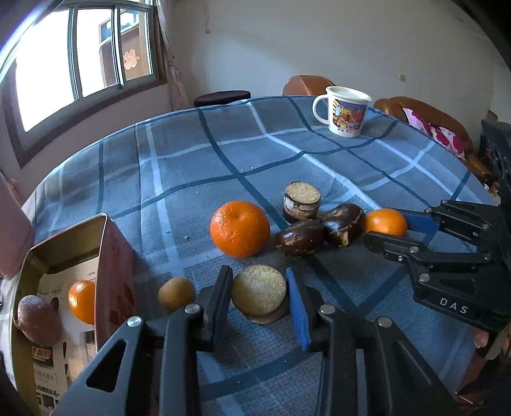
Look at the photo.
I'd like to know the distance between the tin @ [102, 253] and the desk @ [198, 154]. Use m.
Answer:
Approx. 0.224 m.
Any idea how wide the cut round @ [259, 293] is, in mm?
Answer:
Approx. 32 mm.
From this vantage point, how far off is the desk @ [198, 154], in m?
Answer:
Approx. 0.289 m.
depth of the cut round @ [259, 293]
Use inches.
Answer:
Approx. 4.1 in.
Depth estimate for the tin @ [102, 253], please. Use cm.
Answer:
Approx. 10.6 cm.
